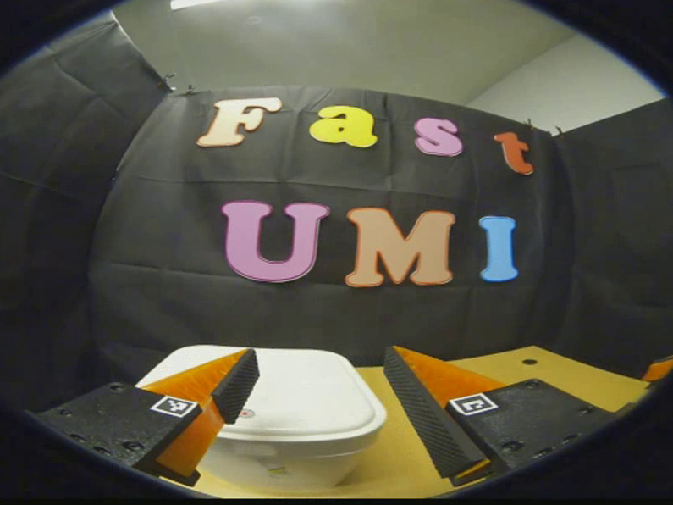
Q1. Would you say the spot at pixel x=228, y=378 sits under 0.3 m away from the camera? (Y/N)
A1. Y.

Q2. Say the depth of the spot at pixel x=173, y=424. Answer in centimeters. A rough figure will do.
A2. 6

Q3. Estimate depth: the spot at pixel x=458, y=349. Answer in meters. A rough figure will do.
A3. 0.81

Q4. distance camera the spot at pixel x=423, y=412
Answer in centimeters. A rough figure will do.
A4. 10

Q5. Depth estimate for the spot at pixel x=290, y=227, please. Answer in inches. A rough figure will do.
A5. 30

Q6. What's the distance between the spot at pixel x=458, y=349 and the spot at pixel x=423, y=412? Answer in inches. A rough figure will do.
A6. 34

